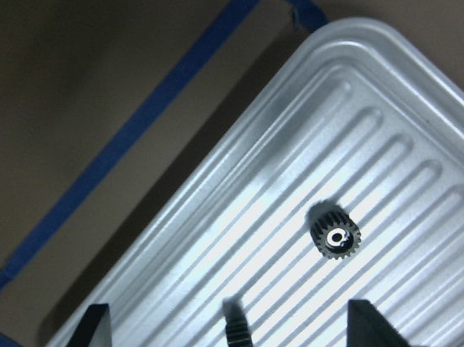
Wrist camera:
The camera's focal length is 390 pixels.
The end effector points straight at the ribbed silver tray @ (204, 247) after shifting 0.8 cm left and 1.2 cm up.
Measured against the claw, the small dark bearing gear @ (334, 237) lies right.
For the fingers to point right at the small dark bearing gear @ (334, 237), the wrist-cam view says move up.
